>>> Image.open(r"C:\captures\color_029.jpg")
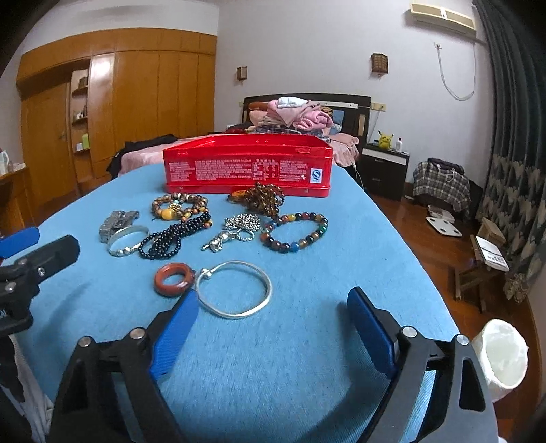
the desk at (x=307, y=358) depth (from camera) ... 0.1 meters.
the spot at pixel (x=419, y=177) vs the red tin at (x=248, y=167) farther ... The spot at pixel (x=419, y=177).
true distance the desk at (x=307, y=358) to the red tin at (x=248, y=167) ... 0.2 meters.
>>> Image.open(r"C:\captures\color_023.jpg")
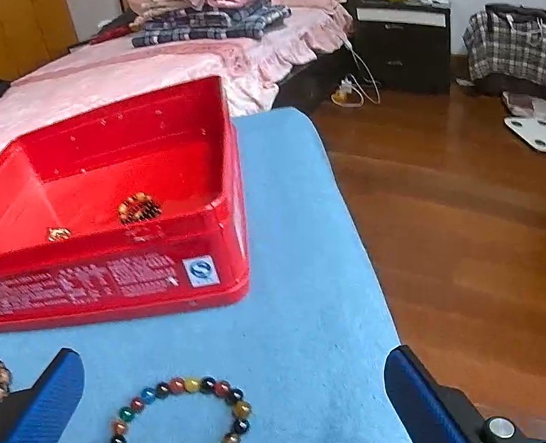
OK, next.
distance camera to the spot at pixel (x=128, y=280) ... 0.2 meters.
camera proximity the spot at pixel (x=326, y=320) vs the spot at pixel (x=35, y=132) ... The spot at pixel (x=326, y=320).
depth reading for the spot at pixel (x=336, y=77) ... 1.8 meters.
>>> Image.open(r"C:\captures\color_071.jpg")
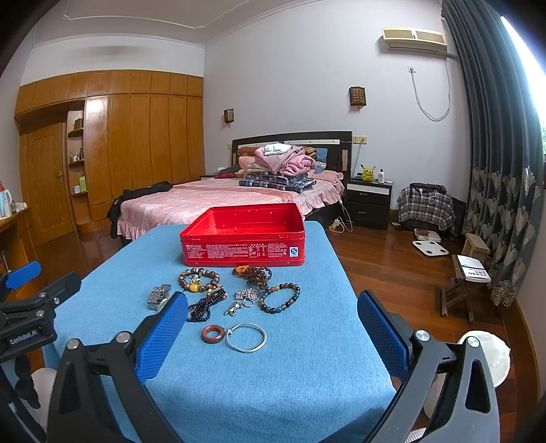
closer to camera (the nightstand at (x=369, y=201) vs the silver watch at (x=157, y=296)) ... The silver watch.
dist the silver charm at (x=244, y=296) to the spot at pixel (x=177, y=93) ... 4.0 meters.
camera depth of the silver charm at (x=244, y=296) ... 0.3 meters.
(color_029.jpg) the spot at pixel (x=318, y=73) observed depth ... 2.0 meters.
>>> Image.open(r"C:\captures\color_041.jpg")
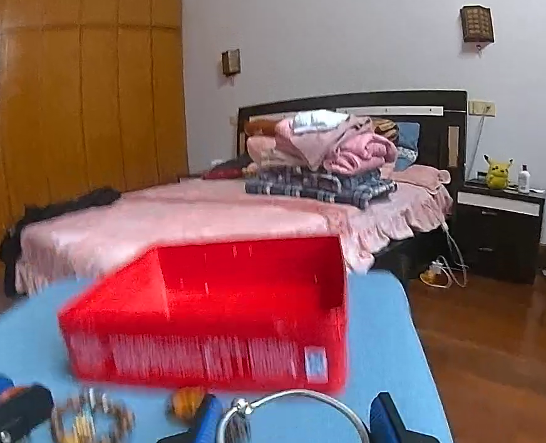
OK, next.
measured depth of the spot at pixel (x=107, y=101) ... 3.2 meters.
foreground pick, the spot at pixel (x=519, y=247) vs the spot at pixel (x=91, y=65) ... The spot at pixel (x=519, y=247).
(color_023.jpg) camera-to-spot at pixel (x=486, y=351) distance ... 0.7 meters.
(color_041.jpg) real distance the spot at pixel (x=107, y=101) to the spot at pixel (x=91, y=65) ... 0.4 meters.
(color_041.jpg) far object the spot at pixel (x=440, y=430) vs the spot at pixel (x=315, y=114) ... The spot at pixel (x=315, y=114).
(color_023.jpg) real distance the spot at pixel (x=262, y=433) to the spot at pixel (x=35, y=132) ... 0.4 meters.
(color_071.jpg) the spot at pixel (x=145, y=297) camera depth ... 0.3 meters.
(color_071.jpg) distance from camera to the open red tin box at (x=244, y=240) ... 0.4 meters.
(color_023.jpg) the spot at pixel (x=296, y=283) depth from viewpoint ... 0.2 meters.
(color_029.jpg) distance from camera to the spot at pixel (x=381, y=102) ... 1.8 meters.
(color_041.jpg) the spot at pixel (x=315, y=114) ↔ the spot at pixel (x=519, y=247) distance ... 1.2 meters.
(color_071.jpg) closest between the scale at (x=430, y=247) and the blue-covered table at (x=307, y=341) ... The blue-covered table.
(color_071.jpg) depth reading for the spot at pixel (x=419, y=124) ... 1.7 meters.
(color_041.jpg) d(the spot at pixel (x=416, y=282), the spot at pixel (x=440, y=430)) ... 1.7 meters.
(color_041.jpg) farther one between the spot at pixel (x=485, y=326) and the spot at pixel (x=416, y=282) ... The spot at pixel (x=416, y=282).
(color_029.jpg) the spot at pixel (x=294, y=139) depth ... 0.4 meters.
